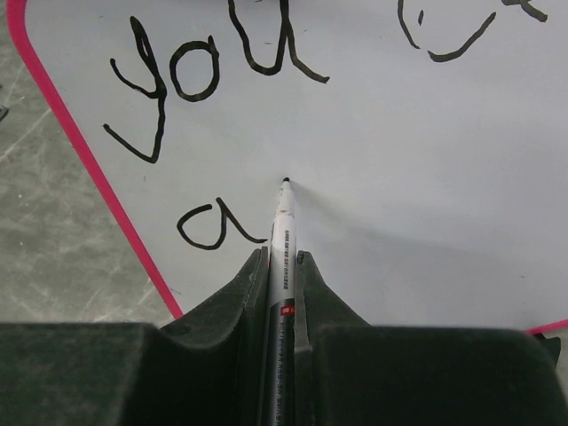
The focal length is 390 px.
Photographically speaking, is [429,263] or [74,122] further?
[429,263]

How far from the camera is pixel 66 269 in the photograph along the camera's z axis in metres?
0.342

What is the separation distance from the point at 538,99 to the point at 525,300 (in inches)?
5.18

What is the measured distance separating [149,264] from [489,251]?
191 mm

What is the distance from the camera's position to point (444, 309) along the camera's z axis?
0.761 ft

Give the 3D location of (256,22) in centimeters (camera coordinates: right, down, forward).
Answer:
(-1.1, -7.7, 15.4)

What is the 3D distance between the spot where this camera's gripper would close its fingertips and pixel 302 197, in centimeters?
5.4

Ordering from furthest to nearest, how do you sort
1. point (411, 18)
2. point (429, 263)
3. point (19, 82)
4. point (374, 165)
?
point (19, 82) > point (429, 263) > point (374, 165) > point (411, 18)

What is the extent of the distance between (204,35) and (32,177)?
0.292 meters

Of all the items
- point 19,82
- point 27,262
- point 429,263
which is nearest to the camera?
point 429,263

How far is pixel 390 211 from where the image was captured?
197mm

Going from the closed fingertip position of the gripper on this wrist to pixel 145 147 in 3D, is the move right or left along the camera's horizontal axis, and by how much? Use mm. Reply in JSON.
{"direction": "left", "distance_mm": 64}

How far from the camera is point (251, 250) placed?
212mm

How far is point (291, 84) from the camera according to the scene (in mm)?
169

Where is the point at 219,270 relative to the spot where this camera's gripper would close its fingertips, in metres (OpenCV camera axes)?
(-0.036, 0.014, 0.069)

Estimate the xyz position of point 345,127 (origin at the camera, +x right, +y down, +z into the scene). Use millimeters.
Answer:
(29, -40, 178)

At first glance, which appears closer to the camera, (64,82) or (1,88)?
(64,82)

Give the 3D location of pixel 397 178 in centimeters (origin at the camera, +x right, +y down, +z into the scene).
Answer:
(5.7, -1.7, 19.0)

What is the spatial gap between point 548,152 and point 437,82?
70 mm

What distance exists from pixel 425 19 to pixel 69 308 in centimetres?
34.1

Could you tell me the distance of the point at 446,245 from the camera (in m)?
0.208

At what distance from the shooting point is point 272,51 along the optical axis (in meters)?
0.161

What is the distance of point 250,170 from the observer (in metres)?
0.189

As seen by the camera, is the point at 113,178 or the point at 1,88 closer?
the point at 113,178

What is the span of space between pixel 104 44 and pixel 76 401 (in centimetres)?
15.7

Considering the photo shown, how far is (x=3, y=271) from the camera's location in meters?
0.348

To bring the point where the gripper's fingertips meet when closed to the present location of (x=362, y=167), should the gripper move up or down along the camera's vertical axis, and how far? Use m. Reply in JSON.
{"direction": "up", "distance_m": 0.040}
